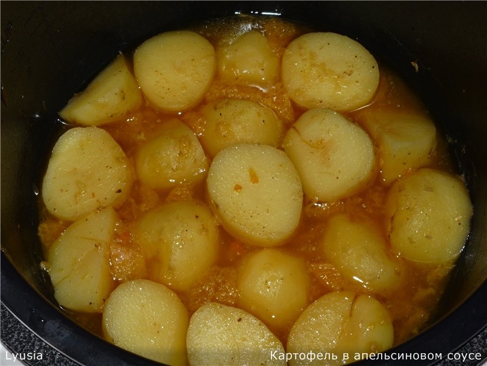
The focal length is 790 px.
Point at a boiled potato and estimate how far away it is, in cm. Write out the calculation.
Position in the image: (84, 263)
Edge pixels: (73, 309), (95, 213)
Size in the image = √((95 - 73)² + (309 - 213)²) = 98 px
Real size ≈ 5.0 cm
Depth = focal length · real size / size in the image = 790 · 5.0 / 98 = 40.3 cm
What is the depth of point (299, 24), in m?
0.50
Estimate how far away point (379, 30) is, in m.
0.48
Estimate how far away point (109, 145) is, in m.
0.43
